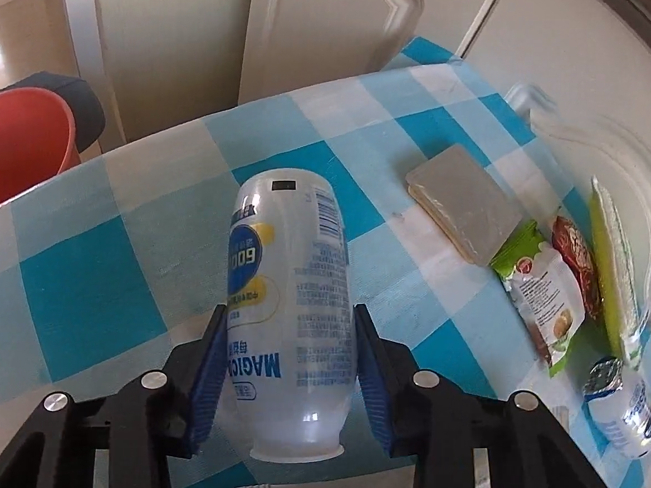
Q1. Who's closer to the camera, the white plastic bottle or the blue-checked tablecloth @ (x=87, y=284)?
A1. The white plastic bottle

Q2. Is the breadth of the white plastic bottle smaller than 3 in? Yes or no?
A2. Yes

